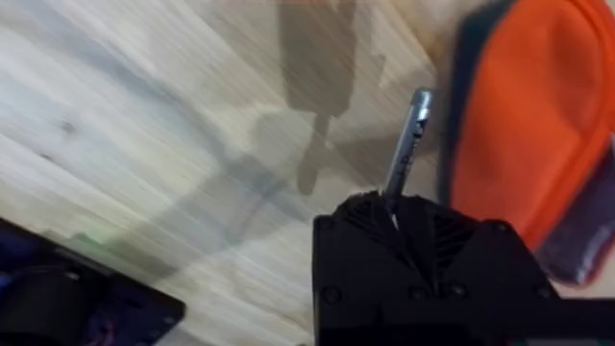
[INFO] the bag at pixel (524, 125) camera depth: 8.0 in.
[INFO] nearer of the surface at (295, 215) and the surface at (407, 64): The surface at (407, 64).
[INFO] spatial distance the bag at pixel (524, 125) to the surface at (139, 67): 9.1 in.
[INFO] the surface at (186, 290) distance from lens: 12.3 in.
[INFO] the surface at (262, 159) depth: 10.3 in.
